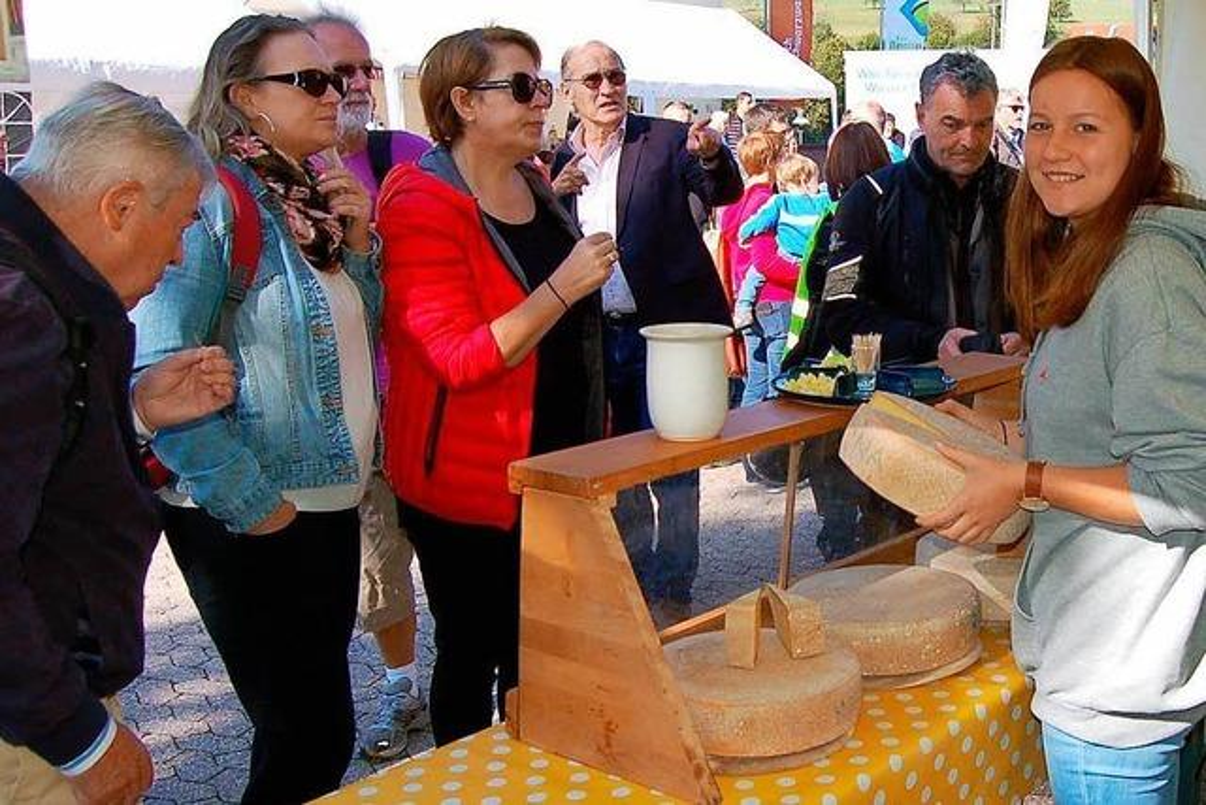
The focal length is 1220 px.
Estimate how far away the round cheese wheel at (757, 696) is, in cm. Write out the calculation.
Edges: (681, 691), (862, 692)
Actual size ≈ 22.7 cm
Size in the image = √((862 - 681)² + (692 - 691)²) = 181 px
Depth = focal length · actual size / size in the image = 1220 · 22.7 / 181 = 153.0 cm
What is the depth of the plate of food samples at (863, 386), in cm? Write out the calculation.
Edges: (777, 378), (952, 389)
Actual size ≈ 29.6 cm
Size in the image = √((952 - 777)² + (389 - 378)²) = 175 px
Depth = focal length · actual size / size in the image = 1220 · 29.6 / 175 = 206.4 cm
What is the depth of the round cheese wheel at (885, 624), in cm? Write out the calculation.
Edges: (791, 592), (978, 592)
Actual size ≈ 27.9 cm
Size in the image = 978 - 791 = 187 px
Depth = focal length · actual size / size in the image = 1220 · 27.9 / 187 = 182.0 cm
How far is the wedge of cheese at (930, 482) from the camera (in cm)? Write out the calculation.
Edges: (844, 431), (1029, 517)
Actual size ≈ 27.6 cm
Size in the image = √((1029 - 844)² + (517 - 431)²) = 204 px
Depth = focal length · actual size / size in the image = 1220 · 27.6 / 204 = 165.1 cm
